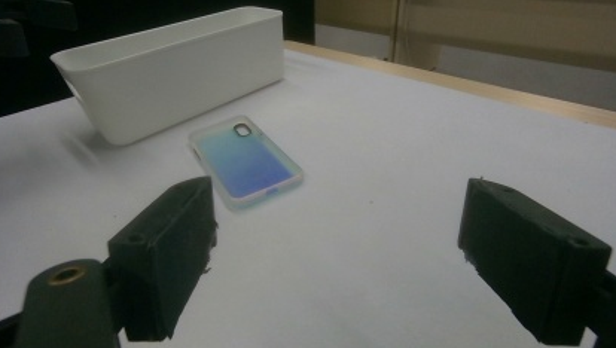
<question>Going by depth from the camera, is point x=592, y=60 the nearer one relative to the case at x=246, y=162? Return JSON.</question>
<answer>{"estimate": false}</answer>
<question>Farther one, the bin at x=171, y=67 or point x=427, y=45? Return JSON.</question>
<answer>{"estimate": "point x=427, y=45"}</answer>
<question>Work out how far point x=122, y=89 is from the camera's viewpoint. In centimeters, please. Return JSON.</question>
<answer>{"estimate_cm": 33.3}</answer>
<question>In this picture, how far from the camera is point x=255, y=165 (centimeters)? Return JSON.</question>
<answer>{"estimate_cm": 32.6}</answer>
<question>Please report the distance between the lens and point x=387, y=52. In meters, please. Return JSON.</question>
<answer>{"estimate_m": 1.693}</answer>
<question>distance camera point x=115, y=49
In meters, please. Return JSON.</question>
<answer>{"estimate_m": 0.383}</answer>
